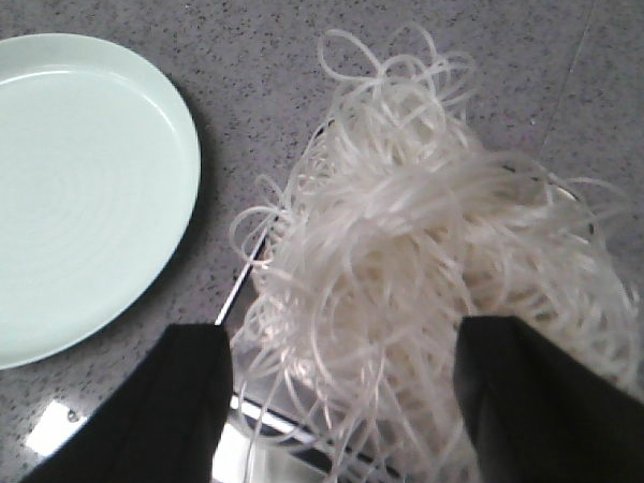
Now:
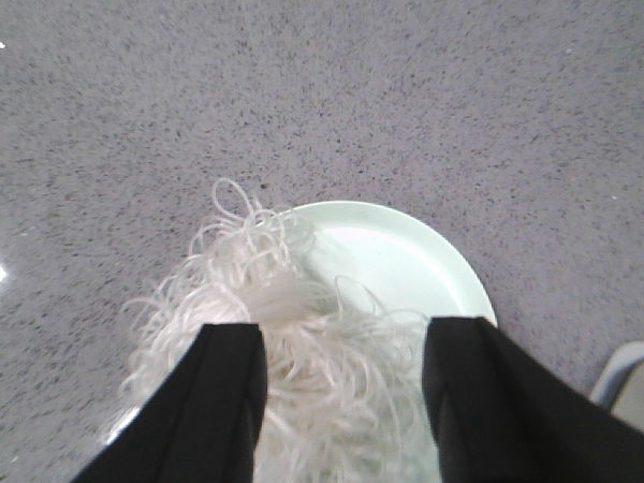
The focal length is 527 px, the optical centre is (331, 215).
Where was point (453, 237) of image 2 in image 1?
[160, 60]
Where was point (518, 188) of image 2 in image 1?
[229, 0]
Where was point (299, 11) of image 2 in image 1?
out of view
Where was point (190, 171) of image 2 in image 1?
out of view
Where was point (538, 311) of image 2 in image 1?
[252, 115]
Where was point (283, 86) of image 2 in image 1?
out of view
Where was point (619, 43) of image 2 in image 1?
out of view
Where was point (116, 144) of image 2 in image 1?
out of view
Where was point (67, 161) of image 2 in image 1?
out of view
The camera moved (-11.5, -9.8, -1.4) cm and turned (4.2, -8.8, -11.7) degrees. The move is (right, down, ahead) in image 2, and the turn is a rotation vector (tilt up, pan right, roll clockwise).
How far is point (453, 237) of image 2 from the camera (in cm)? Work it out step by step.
Match in image 1: (160, 60)
Lens distortion: small
Without the rotation = (160, 60) rotated by (-4.2, 8.8, 11.7) degrees = (277, 84)
Disparity in x = 277 - 453 = -176 px
Pixels from centre = 277 - 331 = -54 px
Depth = (focal length * move right - pixels from centre * move ahead) / disparity = (527 * (-11.5) - (-54) * (-1.4)) / (-176) = (-6060.5 - 75.6) / (-176) = -6136.1 / (-176) = 34.9 cm
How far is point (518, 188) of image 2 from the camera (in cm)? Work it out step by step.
Match in image 1: (229, 0)
Lens distortion: small
Without the rotation = (229, 0) rotated by (-4.2, 8.8, 11.7) degrees = (352, 38)
Disparity in x = 352 - 518 = -166 px
Pixels from centre = 352 - 331 = 21 px
Depth = (focal length * move right - pixels from centre * move ahead) / disparity = (527 * (-11.5) - 21 * (-1.4)) / (-166) = (-6060.5 - (-29.4)) / (-166) = -6031.1 / (-166) = 36.3 cm
